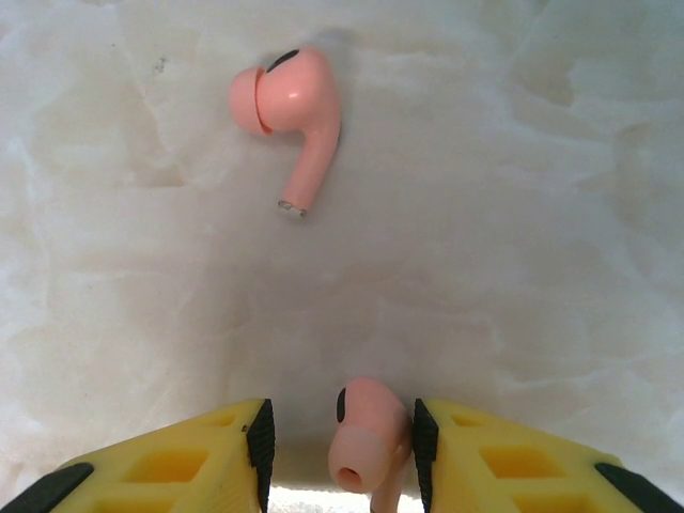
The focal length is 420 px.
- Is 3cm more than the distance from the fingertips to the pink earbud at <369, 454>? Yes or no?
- Yes
